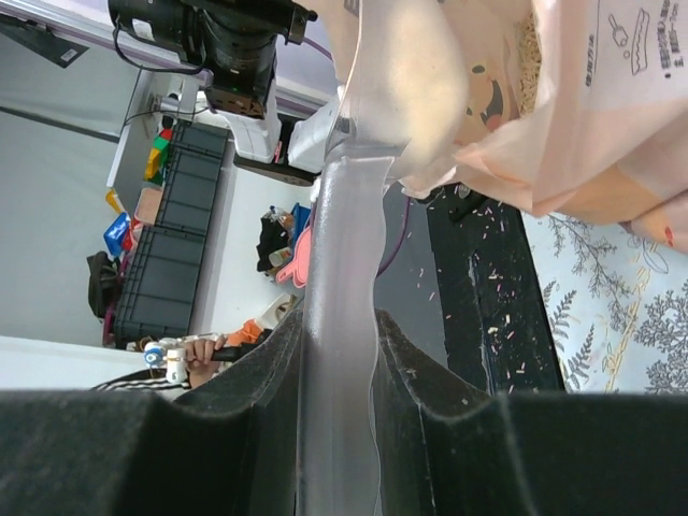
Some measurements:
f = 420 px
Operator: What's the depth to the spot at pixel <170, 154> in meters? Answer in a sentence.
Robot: I'd say 2.62 meters.
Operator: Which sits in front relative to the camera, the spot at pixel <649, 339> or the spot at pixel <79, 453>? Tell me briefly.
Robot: The spot at pixel <79, 453>.
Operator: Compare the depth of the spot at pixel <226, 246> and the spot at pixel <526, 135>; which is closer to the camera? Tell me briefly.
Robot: the spot at pixel <526, 135>
